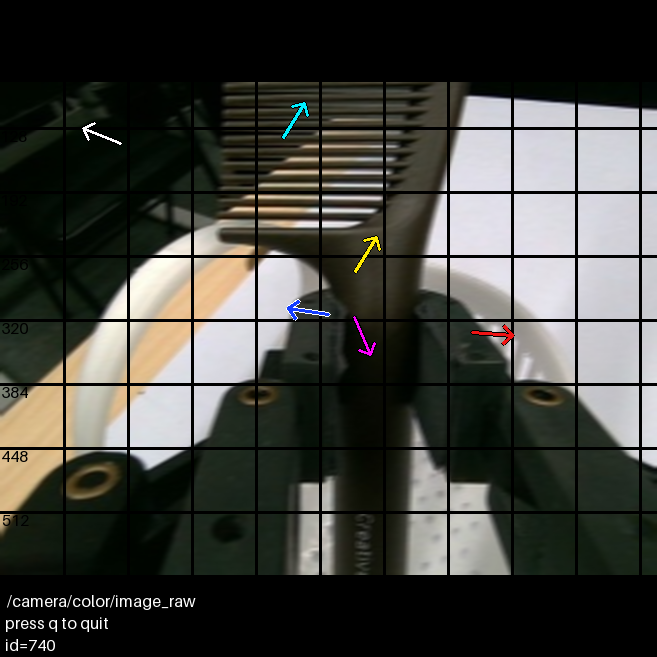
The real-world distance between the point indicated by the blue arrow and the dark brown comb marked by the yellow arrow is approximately 7.7 inches.
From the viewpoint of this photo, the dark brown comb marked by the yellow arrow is 3.7 inches away.
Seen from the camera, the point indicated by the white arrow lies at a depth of 46.6 inches.
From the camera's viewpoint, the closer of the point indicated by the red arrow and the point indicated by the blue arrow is the point indicated by the red arrow.
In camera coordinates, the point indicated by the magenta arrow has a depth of 3.8 inches.
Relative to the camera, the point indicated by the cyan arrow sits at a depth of 3.8 inches.
